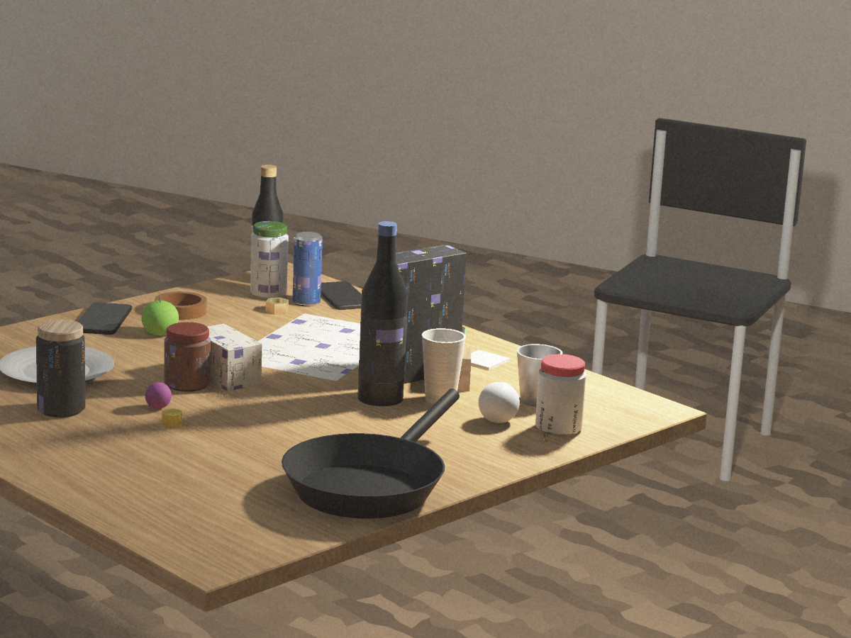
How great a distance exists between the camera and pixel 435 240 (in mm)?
7278

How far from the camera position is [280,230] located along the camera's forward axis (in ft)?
12.24

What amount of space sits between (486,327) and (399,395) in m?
3.09

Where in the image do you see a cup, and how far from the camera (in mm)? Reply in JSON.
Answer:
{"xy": [442, 361], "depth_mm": 3240}

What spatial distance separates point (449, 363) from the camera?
3.24 meters

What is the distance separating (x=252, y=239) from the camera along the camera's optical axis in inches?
147.43

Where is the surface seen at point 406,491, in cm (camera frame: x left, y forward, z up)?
(2.8, 291.7, -25.4)

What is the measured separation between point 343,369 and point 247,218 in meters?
4.09

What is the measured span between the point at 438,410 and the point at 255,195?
4.59 meters

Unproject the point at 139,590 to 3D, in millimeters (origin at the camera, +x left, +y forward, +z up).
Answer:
(645, 4465, -613)

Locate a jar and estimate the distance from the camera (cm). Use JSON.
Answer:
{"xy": [560, 395], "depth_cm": 313.8}

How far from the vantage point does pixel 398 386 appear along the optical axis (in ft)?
10.70

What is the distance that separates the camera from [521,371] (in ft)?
10.75

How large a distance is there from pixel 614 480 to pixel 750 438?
1.758ft

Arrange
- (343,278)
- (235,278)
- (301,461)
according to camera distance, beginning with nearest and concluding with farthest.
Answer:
1. (301,461)
2. (235,278)
3. (343,278)

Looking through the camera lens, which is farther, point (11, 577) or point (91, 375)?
point (11, 577)

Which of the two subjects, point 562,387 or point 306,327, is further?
point 306,327

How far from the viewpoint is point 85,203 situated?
24.765ft

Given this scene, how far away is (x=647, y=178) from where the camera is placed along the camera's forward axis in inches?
270.35
